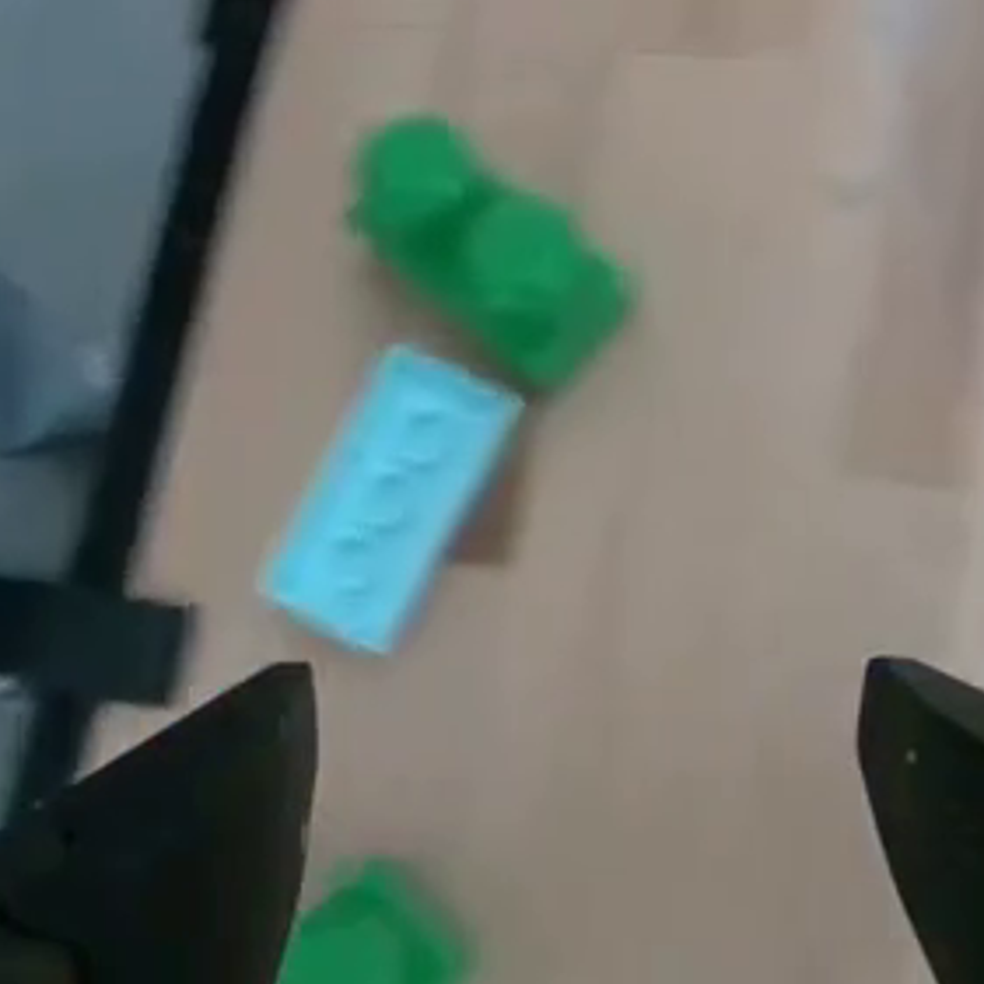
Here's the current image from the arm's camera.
**Question:** How wide is the light-blue brick at (x=390, y=499) where the fingers would close on it? Measure in mm.
**Answer:** About 36mm, judging by the image.

**Question:** How much does the light-blue brick at (x=390, y=499) measure along its longest side? Measure in mm.
**Answer:** I'd say 67mm.

**Question:** Please estimate the real-world length of the green brick at (x=488, y=239), taking its longest visible dimension. Measure in mm.
**Answer:** Probably 67mm.

